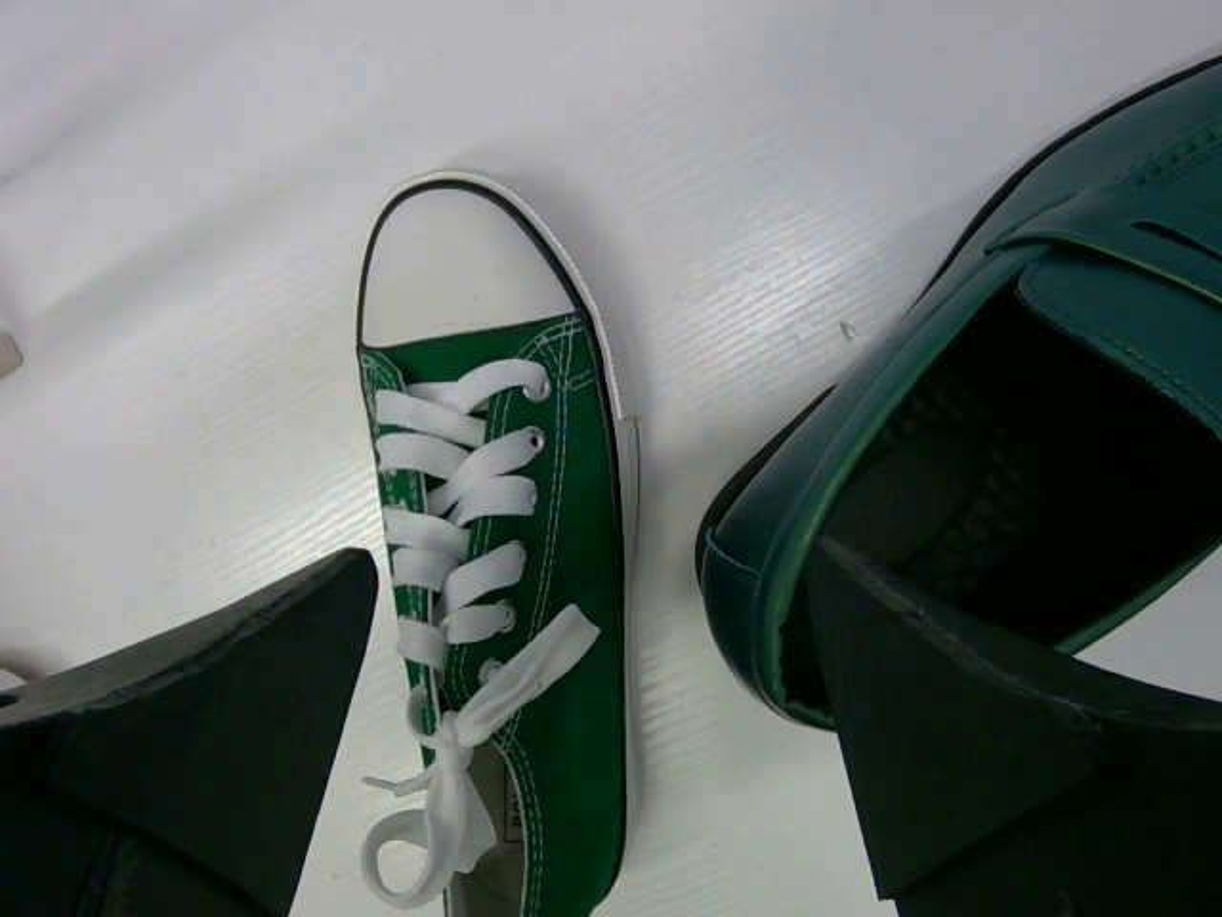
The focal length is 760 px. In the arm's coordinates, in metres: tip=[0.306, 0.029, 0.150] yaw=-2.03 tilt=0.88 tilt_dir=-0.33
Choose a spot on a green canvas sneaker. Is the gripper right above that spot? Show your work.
Green canvas sneaker: at (503, 428)
Where the gripper would land: (654, 515)
Error right in the image ≈ -0.039 m
Error up in the image ≈ 0.030 m
Image right, in the arm's axes = (cos(yaw), sin(yaw)) = (cos(-2.03), sin(-2.03)) = (-0.443, -0.896)
Image up, in the arm's axes = (-sin(yaw), cos(yaw)) = (0.896, -0.443)
Move = error right × image right + error up × image up = -0.039 × (-0.443, -0.896) + 0.030 × (0.896, -0.443) = (0.044, 0.022) m
Goal = tip + move = (0.306, 0.029) + (0.044, 0.022) = (0.350, 0.051) m
Distance to move = √(0.044² + 0.022²) = 0.049 m
Lined up (within 0.02 m)? 0.049 ≥ 0.02, so no
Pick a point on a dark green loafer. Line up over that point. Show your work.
Dark green loafer: at (1016, 453)
Where the gripper would land: (654, 515)
Error right in the image ≈ 0.112 m
Error up in the image ≈ 0.021 m
Image right, in the arm's axes = (cos(yaw), sin(yaw)) = (cos(-2.03), sin(-2.03)) = (-0.443, -0.896)
Image up, in the arm's axes = (-sin(yaw), cos(yaw)) = (0.896, -0.443)
Move = error right × image right + error up × image up = 0.112 × (-0.443, -0.896) + 0.021 × (0.896, -0.443) = (-0.031, -0.110) m
Goal = tip + move = (0.306, 0.029) + (-0.031, -0.110) = (0.275, -0.081) m
Distance to move = √((-0.031)² + (-0.110)²) = 0.114 m
Lined up already (within 0.02 m)? 0.114 ≥ 0.02, so no
